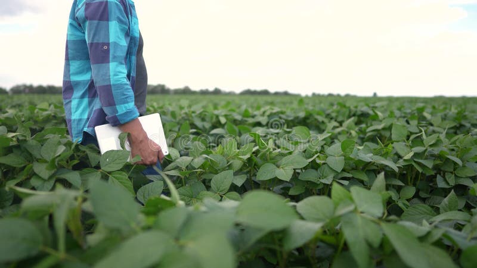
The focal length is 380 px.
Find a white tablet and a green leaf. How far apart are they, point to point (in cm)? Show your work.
White tablet: at (114, 133), depth ≈ 126.6 cm
Green leaf: at (265, 211), depth ≈ 68.8 cm
Offset across the image ≈ 48.6 cm
Depth offset = 126.6 - 68.8 = 57.8 cm
Straight-line distance = √(offset across the image² + depth offset²) = √(48.6² + 57.8²) = 75.5 cm
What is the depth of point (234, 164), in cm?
120.1
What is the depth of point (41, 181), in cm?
98.0
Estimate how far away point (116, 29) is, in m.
1.22
